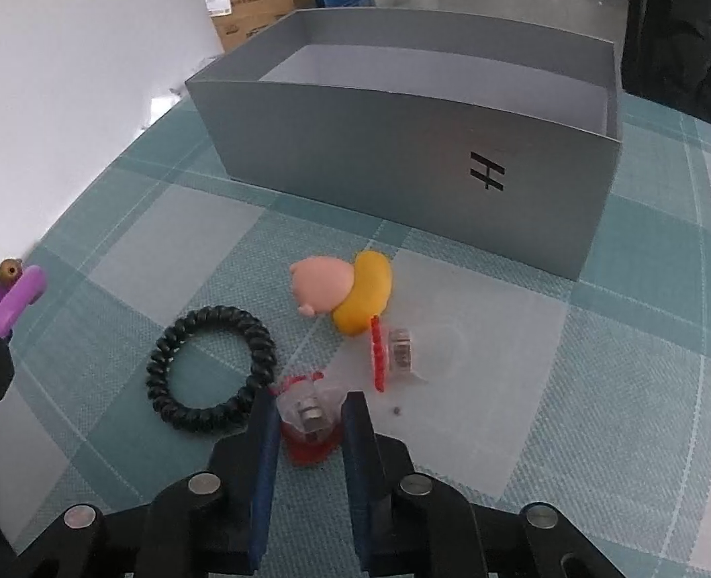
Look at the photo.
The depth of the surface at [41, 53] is 61.8 centimeters.
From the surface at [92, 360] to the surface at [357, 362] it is 11.7 centimeters.
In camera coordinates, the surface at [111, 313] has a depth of 16.7 centimeters.
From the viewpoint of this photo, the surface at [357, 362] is 13.7 centimeters away.
